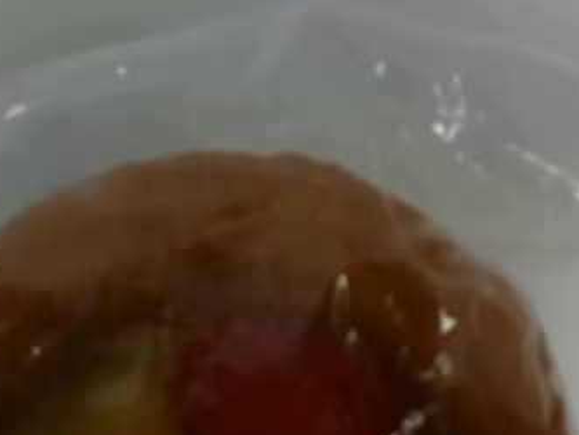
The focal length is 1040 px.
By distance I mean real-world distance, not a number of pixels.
| straight-line distance the spot at (40,40) to the spot at (131,101) | 2.1 centimetres |
| 3D dist the spot at (534,68) to the spot at (280,56) | 5.1 centimetres |
| the spot at (534,68) depth from viewpoint | 21.4 centimetres |
| depth to the spot at (559,110) | 21.3 centimetres |
| the spot at (559,110) / the spot at (428,147) distance | 2.7 centimetres |
| estimated depth of the spot at (280,56) | 20.6 centimetres |
| the spot at (40,40) observed depth | 20.0 centimetres |
| the spot at (131,101) distance from viewpoint | 19.9 centimetres |
